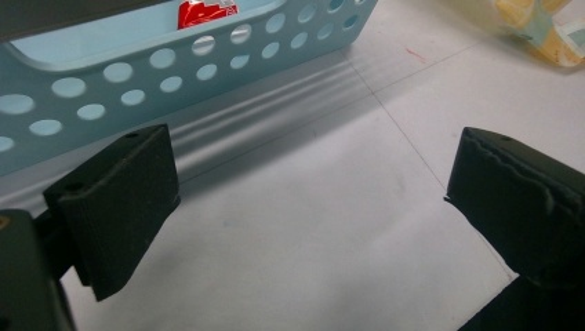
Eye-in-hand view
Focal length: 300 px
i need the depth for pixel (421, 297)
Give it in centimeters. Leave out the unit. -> 12.4
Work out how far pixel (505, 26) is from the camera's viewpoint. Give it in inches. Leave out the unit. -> 7.7
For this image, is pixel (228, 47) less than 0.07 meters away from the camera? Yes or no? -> no
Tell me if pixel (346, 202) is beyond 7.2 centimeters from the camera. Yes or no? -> yes
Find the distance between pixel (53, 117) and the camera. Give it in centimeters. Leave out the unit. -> 10.0
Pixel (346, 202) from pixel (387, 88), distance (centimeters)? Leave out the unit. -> 7.0
